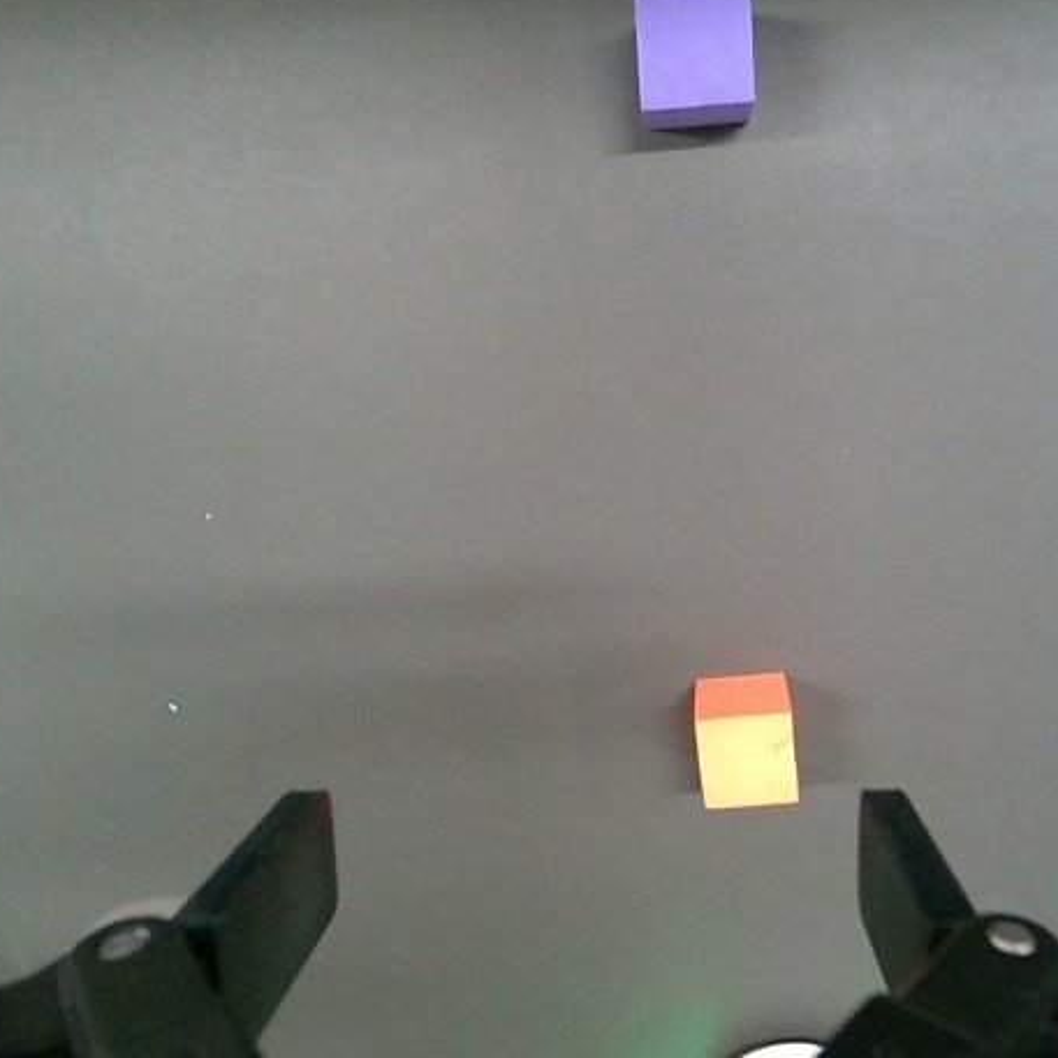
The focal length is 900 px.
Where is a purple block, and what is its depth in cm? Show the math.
Pixel: (695, 33)
Edges: (639, 58), (753, 51)
Size in pixels = √((753 − 639)² + (58 − 51)²) = 114 px
Actual size ≈ 6.0 cm
Distance = focal length × actual size / size in pixels = 900 × 6.0 / 114 = 47.4 cm
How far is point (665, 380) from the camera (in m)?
0.572
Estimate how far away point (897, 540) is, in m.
0.584
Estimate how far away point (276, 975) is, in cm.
12.8
